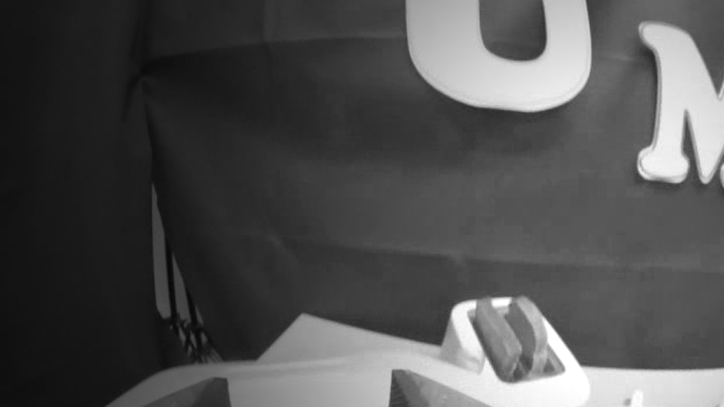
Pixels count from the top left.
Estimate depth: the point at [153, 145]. ~75.5 centimeters
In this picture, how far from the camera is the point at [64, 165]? ~54.4 centimeters
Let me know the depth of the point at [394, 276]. ~71.6 centimeters
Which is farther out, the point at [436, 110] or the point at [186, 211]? the point at [186, 211]
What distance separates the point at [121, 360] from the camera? ~67.9 centimeters
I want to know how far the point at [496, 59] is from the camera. ~53.7 centimeters
